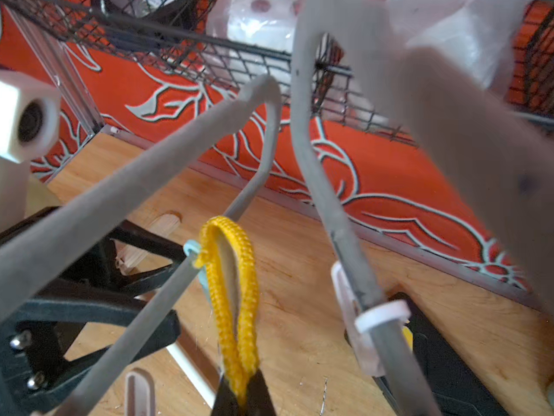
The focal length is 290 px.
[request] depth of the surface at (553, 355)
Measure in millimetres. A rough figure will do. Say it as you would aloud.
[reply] Three hundred sixty-two millimetres
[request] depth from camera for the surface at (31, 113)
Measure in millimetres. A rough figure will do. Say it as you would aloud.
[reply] One hundred twenty millimetres
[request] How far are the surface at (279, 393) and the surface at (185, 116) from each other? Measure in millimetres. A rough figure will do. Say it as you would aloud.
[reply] Three hundred ninety-one millimetres
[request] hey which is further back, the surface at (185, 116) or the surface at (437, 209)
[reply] The surface at (185, 116)
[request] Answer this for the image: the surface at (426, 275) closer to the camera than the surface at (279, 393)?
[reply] Nope
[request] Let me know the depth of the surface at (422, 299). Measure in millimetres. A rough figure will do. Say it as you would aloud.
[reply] Three hundred ninety millimetres
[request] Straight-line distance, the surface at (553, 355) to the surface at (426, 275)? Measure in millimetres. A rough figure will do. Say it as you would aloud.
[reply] One hundred forty-two millimetres
